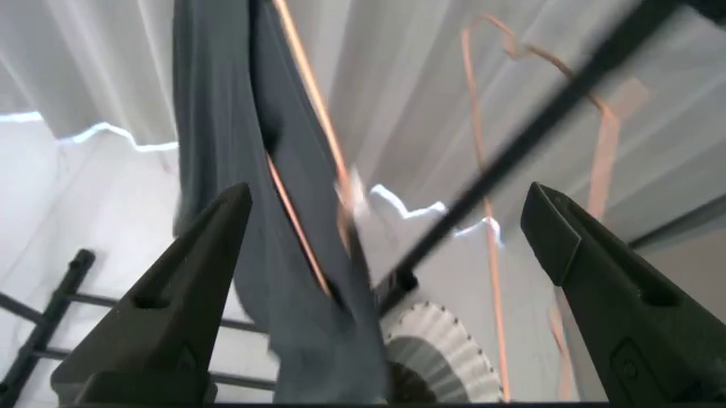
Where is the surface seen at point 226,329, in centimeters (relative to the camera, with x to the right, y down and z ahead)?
(-37.2, 34.7, 102.3)

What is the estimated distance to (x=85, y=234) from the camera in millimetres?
1062

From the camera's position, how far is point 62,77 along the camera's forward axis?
41.23 inches

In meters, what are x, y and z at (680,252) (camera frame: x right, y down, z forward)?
(0.849, 0.125, 0.964)

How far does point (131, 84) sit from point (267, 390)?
930mm

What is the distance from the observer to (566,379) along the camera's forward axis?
121.0cm

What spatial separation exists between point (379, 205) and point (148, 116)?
798 mm

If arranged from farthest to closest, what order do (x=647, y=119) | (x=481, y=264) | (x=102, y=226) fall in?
1. (x=481, y=264)
2. (x=102, y=226)
3. (x=647, y=119)

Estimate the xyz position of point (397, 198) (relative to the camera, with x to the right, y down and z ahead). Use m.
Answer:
(0.135, -0.022, 1.317)

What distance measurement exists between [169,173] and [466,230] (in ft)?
3.471

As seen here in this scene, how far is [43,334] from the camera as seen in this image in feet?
2.955

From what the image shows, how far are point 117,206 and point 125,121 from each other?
27.0cm

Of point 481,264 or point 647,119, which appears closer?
point 647,119

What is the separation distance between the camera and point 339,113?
100.5cm

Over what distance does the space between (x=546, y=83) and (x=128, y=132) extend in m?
1.229

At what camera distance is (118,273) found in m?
1.029

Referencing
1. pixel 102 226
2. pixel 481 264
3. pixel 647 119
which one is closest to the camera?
pixel 647 119

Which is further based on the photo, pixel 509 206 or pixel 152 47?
pixel 509 206

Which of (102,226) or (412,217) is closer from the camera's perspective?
(102,226)

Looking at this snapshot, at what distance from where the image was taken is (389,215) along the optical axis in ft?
4.322

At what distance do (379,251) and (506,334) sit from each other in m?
0.510

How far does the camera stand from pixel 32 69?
100.2cm

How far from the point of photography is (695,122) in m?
0.850
